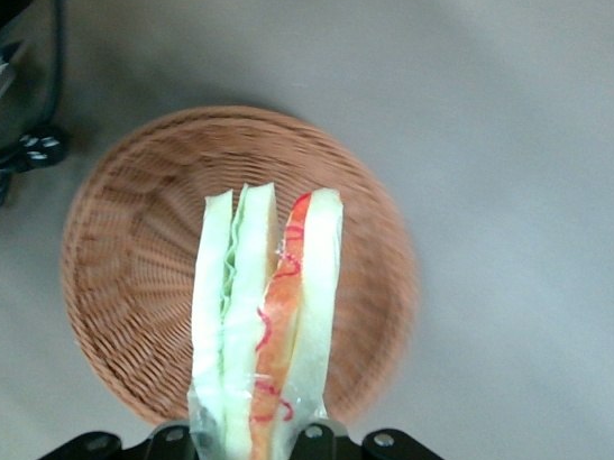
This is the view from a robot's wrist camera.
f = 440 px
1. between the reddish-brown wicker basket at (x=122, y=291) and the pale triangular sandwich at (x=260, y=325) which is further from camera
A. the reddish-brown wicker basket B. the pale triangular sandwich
A. the reddish-brown wicker basket
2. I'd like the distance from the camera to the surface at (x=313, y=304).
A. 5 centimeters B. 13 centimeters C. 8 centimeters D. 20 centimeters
B. 13 centimeters
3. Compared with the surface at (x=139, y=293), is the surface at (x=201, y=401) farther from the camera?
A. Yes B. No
B. No
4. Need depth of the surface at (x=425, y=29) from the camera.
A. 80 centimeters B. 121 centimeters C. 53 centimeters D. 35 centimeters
D. 35 centimeters
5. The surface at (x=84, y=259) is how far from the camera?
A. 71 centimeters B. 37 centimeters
B. 37 centimeters
